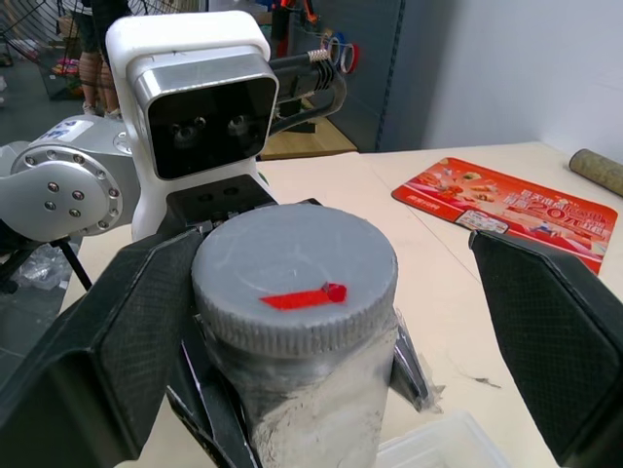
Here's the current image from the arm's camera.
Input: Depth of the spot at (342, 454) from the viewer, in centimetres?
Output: 10.1cm
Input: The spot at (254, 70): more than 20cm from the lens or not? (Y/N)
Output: N
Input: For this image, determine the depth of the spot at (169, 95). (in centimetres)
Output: 10.2cm
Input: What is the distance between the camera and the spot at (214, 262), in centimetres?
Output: 8.6cm
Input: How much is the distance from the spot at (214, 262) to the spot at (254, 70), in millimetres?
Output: 61mm
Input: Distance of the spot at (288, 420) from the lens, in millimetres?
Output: 83mm
